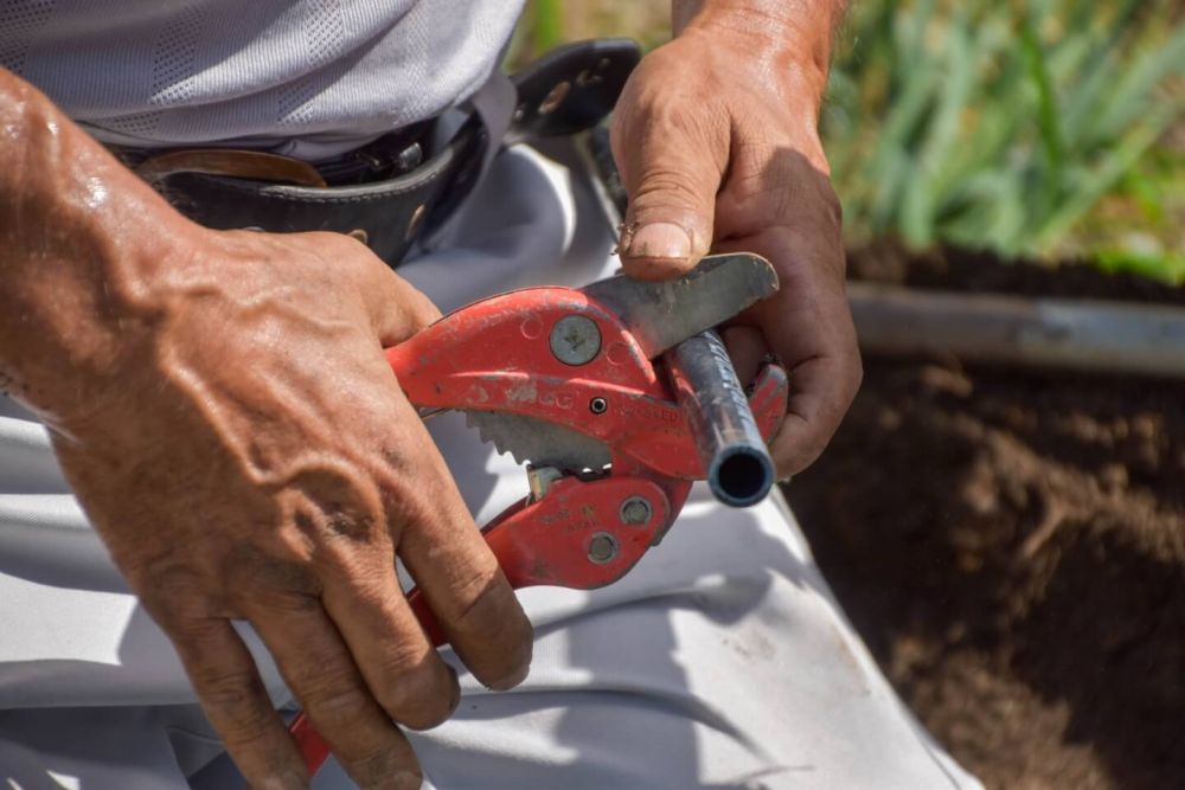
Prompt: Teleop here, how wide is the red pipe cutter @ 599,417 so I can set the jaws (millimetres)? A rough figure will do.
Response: 77

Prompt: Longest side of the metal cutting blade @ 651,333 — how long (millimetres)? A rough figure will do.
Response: 90

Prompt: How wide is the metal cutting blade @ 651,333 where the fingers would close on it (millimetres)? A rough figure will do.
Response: 26

